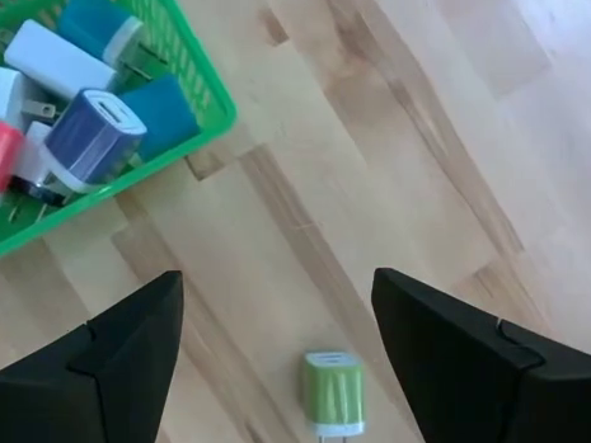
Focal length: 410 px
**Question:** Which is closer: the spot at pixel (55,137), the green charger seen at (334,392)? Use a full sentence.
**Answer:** Weighing the spot at pixel (55,137) against the green charger seen at (334,392) for camera distance, the nearer is the spot at pixel (55,137).

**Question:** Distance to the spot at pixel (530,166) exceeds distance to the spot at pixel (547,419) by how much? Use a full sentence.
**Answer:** The range offset of the spot at pixel (530,166) beyond the spot at pixel (547,419) is 20.5 centimetres.

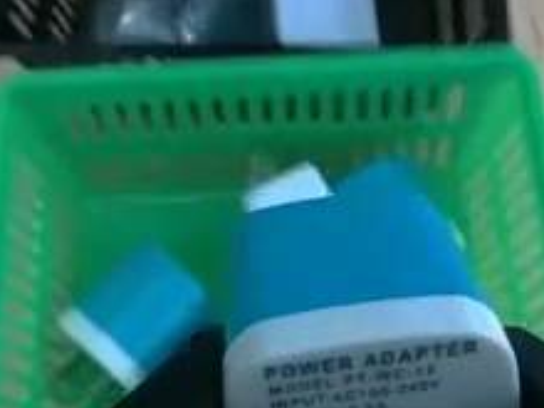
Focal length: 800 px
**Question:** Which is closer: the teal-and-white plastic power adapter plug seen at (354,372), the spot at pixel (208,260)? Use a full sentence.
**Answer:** Weighing the teal-and-white plastic power adapter plug seen at (354,372) against the spot at pixel (208,260) for camera distance, the nearer is the teal-and-white plastic power adapter plug seen at (354,372).

